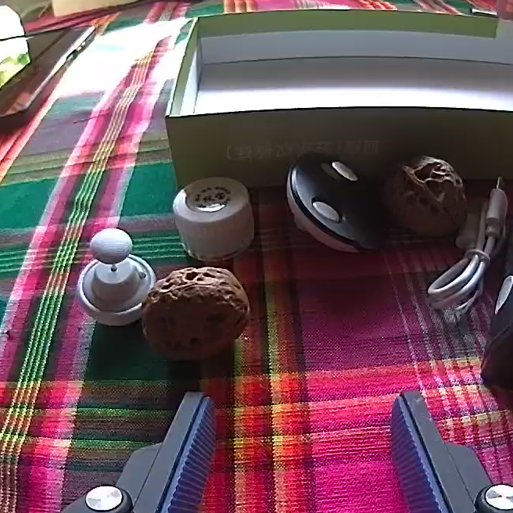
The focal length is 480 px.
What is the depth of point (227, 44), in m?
0.28
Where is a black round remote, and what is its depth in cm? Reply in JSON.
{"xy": [332, 206], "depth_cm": 16.1}
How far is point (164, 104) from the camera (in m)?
0.25
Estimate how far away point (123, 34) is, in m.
0.35
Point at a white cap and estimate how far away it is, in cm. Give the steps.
Location: (215, 218)
Endpoints: (177, 228), (253, 212)
Span in the image = √((253 − 177)² + (228 − 212)²) = 78 px
True span ≈ 2.6 cm
Distance = focal length × true span ÷ span in the image = 480 × 2.6 ÷ 78 = 16.0 cm
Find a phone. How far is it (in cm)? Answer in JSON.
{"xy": [16, 85], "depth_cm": 28.9}
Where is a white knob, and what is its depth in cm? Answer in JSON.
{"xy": [115, 277], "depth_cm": 13.8}
